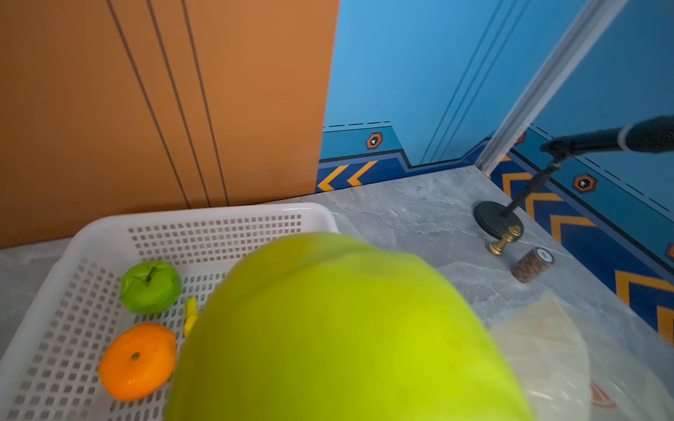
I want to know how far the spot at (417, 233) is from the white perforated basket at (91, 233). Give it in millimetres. Approx. 562mm
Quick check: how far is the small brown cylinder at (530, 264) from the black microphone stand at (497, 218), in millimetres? Approx. 143mm
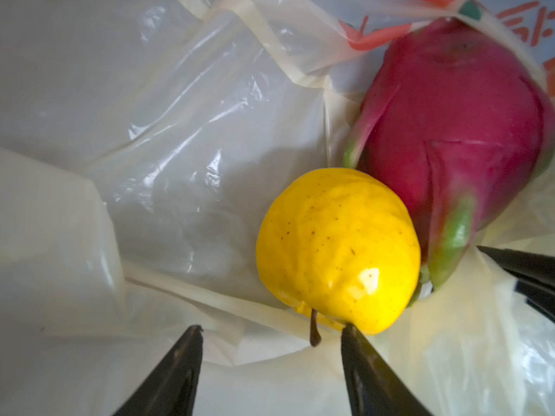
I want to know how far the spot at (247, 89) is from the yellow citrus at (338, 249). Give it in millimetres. Approx. 96mm
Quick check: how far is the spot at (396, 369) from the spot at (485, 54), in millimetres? Approx. 175mm
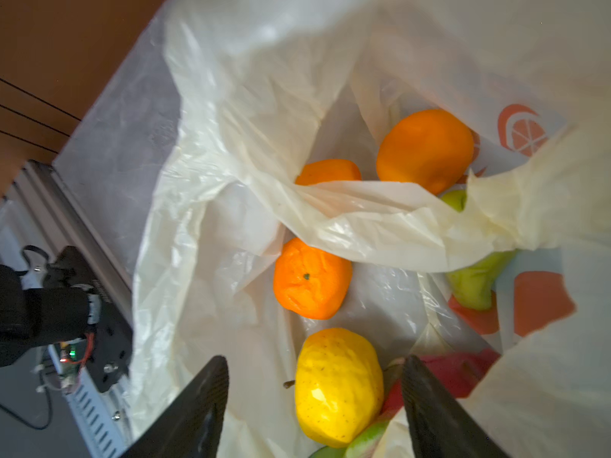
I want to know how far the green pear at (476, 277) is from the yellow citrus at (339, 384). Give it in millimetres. Approx. 128mm
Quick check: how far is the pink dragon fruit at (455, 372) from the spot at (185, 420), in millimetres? Approx. 166mm
